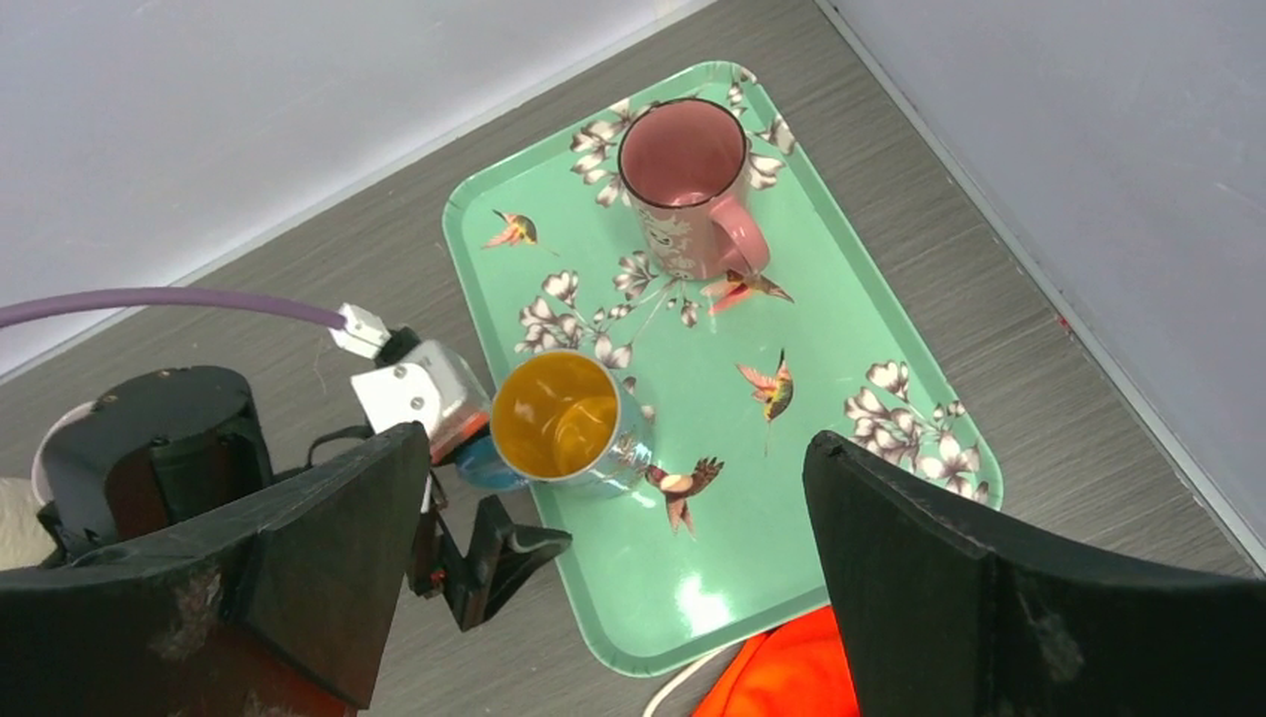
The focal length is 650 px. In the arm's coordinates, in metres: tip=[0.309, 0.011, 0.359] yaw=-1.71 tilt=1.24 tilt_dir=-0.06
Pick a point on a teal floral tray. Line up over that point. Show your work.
Teal floral tray: at (687, 575)
Going straight down, the gripper lands at: (731, 553)
Error right in the picture ≈ -0.032 m
Error up in the picture ≈ -0.015 m
Picture right, in the arm's axes = (cos(yaw), sin(yaw)) = (cos(-1.71), sin(-1.71)) = (-0.139, -0.990)
Picture up, in the arm's axes = (-sin(yaw), cos(yaw)) = (0.990, -0.139)
Move = error right · picture right + error up · picture up = -0.032 · (-0.139, -0.990) + (-0.015) · (0.990, -0.139) = (-0.010, 0.034) m
New position = tip + move = (0.309, 0.011) + (-0.010, 0.034) = (0.299, 0.045) m
Length of the move = √((-0.010)² + 0.034²) = 0.035 m
Lined up to begin with (within 0.02 m)? 0.035 ≥ 0.02, so no
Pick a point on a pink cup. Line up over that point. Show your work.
Pink cup: at (683, 148)
Going straight down, the gripper lands at: (731, 553)
Error right in the picture ≈ -0.009 m
Error up in the picture ≈ 0.267 m
Picture right, in the arm's axes = (cos(yaw), sin(yaw)) = (cos(-1.71), sin(-1.71)) = (-0.139, -0.990)
Picture up, in the arm's axes = (-sin(yaw), cos(yaw)) = (0.990, -0.139)
Move = error right · picture right + error up · picture up = -0.009 · (-0.139, -0.990) + 0.267 · (0.990, -0.139) = (0.266, -0.028) m
New position = tip + move = (0.309, 0.011) + (0.266, -0.028) = (0.575, -0.017) m
Length of the move = √(0.266² + (-0.028)²) = 0.267 m
Lined up to begin with (within 0.02 m)? 0.267 ≥ 0.02, so no
